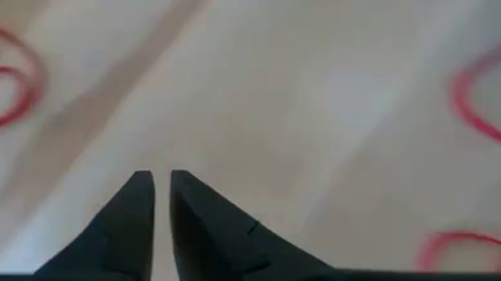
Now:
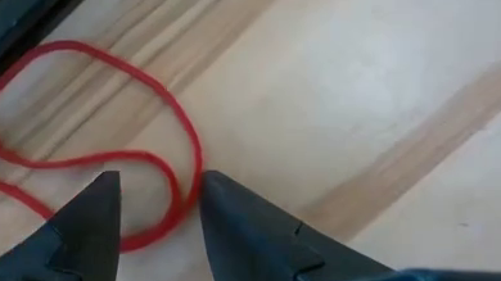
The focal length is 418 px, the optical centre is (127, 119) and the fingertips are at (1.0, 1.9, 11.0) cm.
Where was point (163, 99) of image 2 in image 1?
[11, 41]
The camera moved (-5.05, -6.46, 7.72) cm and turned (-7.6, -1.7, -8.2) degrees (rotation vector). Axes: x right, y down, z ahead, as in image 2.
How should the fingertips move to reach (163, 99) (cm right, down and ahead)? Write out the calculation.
Same point in image 1: (11, 41)
Lens distortion: small
Without the rotation = (11, 41) rotated by (7.6, 1.7, 8.2) degrees = (37, -33)
Shift in y = -33 - 99 = -132 px
Pixels from centre = -33 - 119 = -152 px
Depth = (focal length · move down - pixels from centre · move ahead) / shift = (418 · (-6.46) - (-152) · 7.72) / (-132) = (-2700.28 - (-1173.44)) / (-132) = -1526.84 / (-132) = 11.6 cm
Right of the camera = (x - centre x) · depth / focal length = (163 - 127) · 11.6 / 418 = 1.0 cm
Down from the camera = (y - centre y) · depth / focal length = (99 - 119) · 11.6 / 418 = -0.6 cm
From the fingertips = (right, down, depth) - fingertips = (1.0, -0.6, 11.6) - (1.0, 1.9, 11.0) = (0.0, -2.5, 0.6) cm
Is that point where the fingertips would close? no
